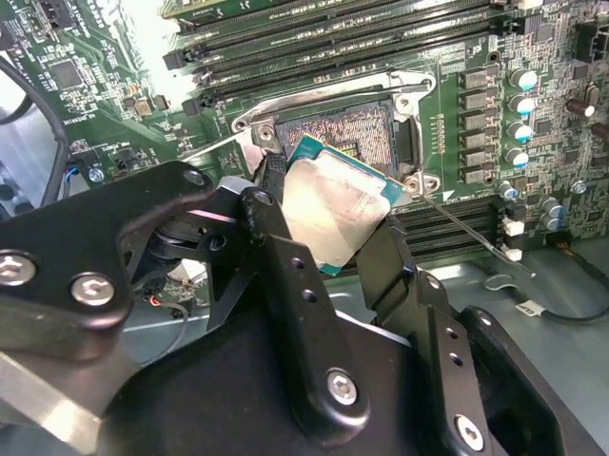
> What distance is the cpu at pixel (333, 214) from the camera at?
14.4 cm
> What distance is the surface at (67, 370) from the camera at?
5.6 cm
> What distance is the surface at (308, 161) from the camera at?
13.2 cm
> What distance is the surface at (89, 247) from the camera at?
6.7 cm
> What distance is the surface at (442, 182) from the camera at?
21.1 cm
